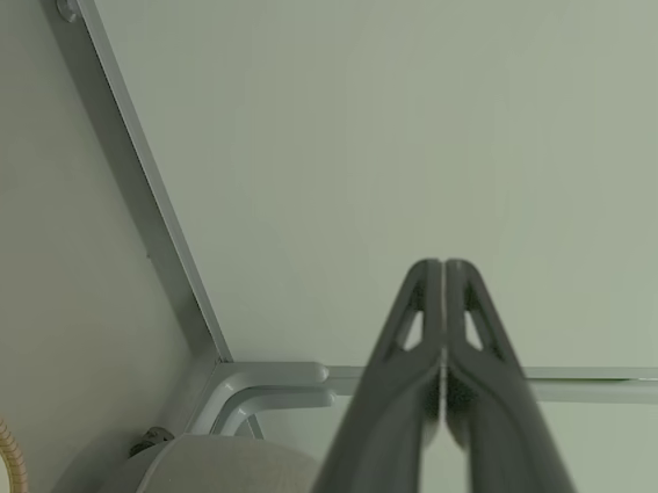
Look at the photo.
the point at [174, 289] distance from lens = 0.966 m
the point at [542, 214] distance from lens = 0.684 m
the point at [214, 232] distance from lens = 0.822 m
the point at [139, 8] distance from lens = 0.654 m
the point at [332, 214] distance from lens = 0.760 m
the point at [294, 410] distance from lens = 1.036 m
